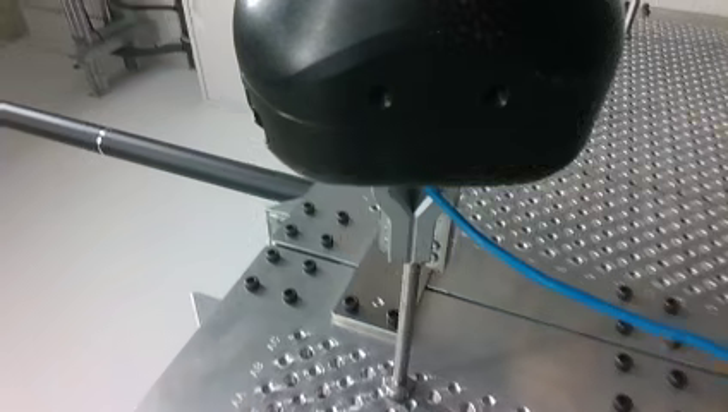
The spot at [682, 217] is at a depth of 43.7 cm.
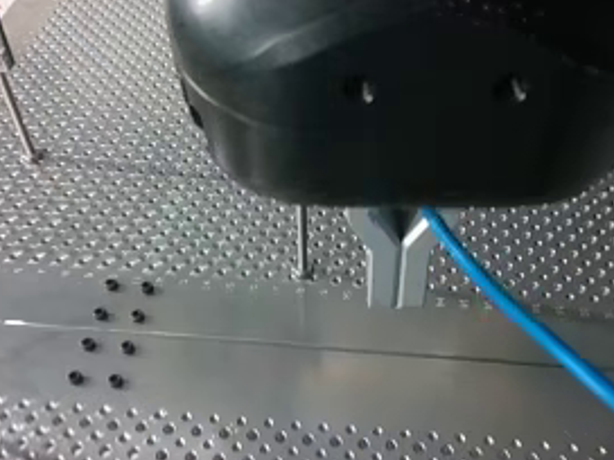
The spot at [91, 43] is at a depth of 84.5 cm.
